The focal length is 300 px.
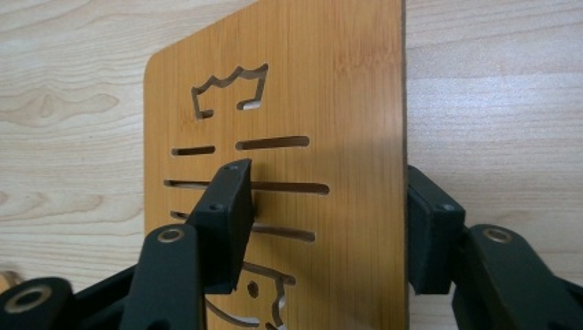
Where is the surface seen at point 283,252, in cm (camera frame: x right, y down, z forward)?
(-0.2, 2.7, 9.4)

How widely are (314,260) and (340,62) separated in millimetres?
57

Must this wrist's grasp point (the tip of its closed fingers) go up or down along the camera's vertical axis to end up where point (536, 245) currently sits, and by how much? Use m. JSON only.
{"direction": "down", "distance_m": 0.023}

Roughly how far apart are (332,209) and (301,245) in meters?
0.015

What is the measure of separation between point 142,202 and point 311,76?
0.129m

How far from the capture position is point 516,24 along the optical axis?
0.116m

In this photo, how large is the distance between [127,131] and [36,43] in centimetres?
9.6

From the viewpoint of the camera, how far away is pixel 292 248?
92mm

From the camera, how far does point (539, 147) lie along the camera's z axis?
0.115m

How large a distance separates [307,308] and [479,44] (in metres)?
0.121

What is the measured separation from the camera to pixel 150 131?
15.5 centimetres

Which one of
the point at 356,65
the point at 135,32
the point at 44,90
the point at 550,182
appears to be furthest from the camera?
the point at 44,90

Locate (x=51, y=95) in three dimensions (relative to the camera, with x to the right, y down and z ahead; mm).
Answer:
(-153, -45, 189)

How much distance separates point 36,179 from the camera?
19.3cm

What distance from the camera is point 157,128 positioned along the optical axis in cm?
14.9

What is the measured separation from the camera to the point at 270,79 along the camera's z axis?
9.7cm

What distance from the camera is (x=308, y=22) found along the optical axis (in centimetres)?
8.9

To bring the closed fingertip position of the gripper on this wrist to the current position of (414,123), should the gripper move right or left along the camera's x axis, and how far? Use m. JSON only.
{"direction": "right", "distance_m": 0.044}

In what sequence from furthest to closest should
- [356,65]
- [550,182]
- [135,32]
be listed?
1. [135,32]
2. [550,182]
3. [356,65]

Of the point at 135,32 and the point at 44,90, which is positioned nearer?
the point at 135,32

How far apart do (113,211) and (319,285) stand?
0.143 metres

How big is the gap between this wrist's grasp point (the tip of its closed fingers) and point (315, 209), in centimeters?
2.6

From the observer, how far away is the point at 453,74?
0.403ft

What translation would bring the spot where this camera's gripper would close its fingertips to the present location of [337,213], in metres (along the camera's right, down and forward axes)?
(0.004, 0.005, -0.029)

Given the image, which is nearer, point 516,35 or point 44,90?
point 516,35

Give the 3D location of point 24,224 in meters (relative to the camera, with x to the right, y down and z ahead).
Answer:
(-0.176, 0.039, 0.196)
